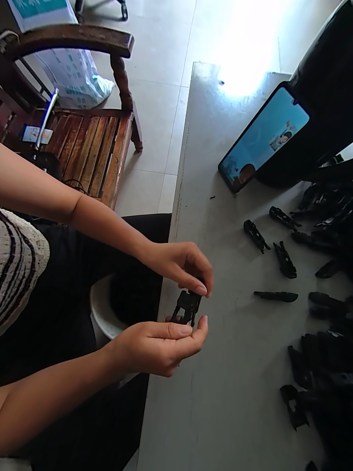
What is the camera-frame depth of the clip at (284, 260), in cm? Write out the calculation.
Edges: (275, 243), (292, 278)
Physical size parallel to the image plane ≈ 7.9 cm
Size in the image = √((292 - 275)² + (278 - 243)²) = 39 px
Focal length ≈ 160 px
Distance from the camera = focal length × physical size / size in the image = 160 × 7.9 / 39 = 32.4 cm
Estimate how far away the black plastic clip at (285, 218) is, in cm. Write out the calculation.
Edges: (270, 208), (299, 227)
Physical size parallel to the image plane ≈ 7.4 cm
Size in the image = √((299 - 270)² + (227 - 208)²) = 35 px
Distance from the camera = focal length × physical size / size in the image = 160 × 7.4 / 35 = 33.8 cm
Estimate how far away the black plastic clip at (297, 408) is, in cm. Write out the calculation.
Edges: (286, 385), (301, 426)
Physical size parallel to the image plane ≈ 7.1 cm
Size in the image = √((301 - 286)² + (426 - 385)²) = 44 px
Distance from the camera = focal length × physical size / size in the image = 160 × 7.1 / 44 = 25.8 cm
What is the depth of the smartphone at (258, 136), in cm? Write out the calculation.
Edges: (222, 177), (297, 102)
Physical size parallel to the image plane ≈ 19.6 cm
Size in the image = √((297 - 222)² + (177 - 102)²) = 106 px
Distance from the camera = focal length × physical size / size in the image = 160 × 19.6 / 106 = 29.6 cm
